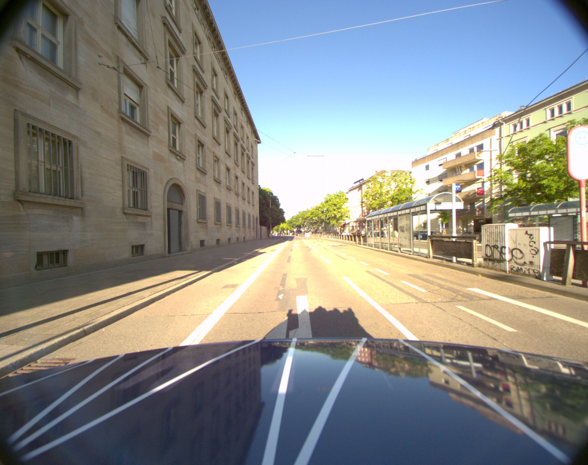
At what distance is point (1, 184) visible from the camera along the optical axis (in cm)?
525

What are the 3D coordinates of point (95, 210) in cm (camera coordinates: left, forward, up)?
(745, 769, 91)

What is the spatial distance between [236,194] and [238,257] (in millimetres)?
14175

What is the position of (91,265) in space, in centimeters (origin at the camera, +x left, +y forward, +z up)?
(740, 750, -110)

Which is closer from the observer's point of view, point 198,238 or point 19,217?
point 19,217

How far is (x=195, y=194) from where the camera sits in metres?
15.4

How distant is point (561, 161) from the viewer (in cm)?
1961

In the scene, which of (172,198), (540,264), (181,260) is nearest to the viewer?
(540,264)

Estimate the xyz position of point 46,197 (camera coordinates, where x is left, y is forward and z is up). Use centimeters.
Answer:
(770, 640, 116)

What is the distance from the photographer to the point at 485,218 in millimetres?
30135

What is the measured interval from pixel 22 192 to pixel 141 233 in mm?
4452

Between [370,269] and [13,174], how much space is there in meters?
11.5

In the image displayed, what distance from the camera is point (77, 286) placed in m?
6.12

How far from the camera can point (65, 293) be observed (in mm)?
5494

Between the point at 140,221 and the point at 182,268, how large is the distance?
318 centimetres

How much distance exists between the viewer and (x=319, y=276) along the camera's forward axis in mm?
7748

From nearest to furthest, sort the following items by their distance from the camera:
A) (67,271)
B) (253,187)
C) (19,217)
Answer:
(19,217) → (67,271) → (253,187)

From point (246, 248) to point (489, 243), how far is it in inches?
686

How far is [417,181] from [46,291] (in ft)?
161

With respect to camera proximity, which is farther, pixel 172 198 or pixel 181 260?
pixel 172 198

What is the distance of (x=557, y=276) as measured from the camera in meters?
4.96

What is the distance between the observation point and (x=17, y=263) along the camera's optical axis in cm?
551

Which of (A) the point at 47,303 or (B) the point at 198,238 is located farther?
(B) the point at 198,238
